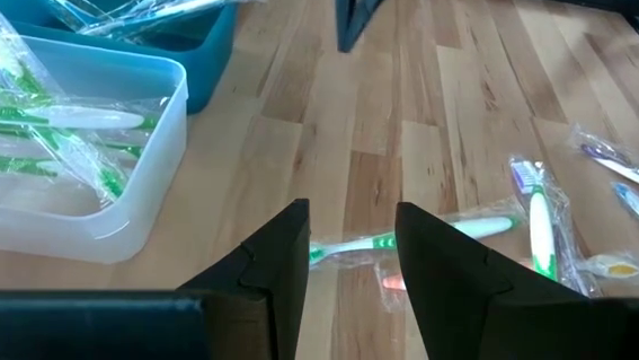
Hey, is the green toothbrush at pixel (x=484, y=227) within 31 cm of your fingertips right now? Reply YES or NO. YES
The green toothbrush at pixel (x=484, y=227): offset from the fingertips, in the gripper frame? right 11.0 cm, down 8.4 cm, forward 14.2 cm
